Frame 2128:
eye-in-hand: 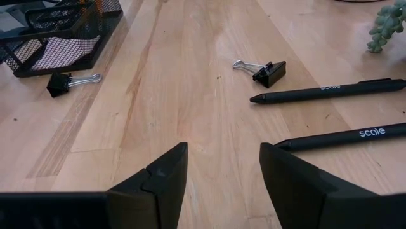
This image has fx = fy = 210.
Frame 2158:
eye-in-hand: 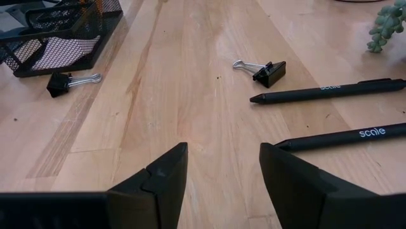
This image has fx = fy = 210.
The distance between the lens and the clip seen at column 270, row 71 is 20.4 centimeters.
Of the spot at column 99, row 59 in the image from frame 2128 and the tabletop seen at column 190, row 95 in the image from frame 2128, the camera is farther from the spot at column 99, row 59 in the image from frame 2128.
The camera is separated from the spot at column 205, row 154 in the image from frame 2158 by 15.8 centimeters.
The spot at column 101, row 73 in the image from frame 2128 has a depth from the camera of 26.2 centimeters.
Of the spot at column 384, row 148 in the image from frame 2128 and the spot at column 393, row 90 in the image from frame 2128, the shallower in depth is the spot at column 384, row 148 in the image from frame 2128.
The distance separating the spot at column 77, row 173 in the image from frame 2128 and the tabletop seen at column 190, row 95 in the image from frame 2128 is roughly 12.0 centimeters.
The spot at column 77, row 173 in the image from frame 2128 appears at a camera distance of 15.7 centimeters.
